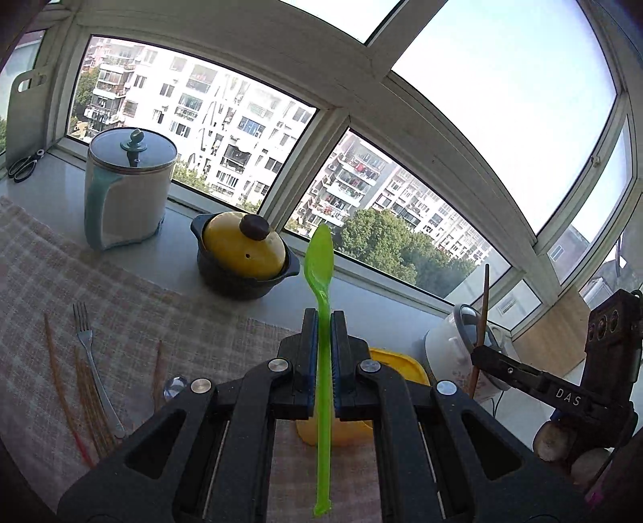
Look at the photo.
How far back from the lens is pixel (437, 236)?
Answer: The depth is 65.7 cm.
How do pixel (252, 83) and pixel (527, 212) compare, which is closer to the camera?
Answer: Pretty sure it's pixel (252, 83).
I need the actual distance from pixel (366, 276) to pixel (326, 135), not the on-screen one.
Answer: Looks like 39.5 cm.
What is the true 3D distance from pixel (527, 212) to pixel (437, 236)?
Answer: 39.5 cm
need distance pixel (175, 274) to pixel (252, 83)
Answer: My estimate is 37.4 cm.
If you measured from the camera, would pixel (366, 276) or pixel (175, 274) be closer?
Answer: Pixel (175, 274) is nearer.
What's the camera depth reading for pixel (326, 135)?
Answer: It's about 41.9 cm away.
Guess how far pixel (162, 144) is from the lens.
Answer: Somewhere near 33.2 cm.
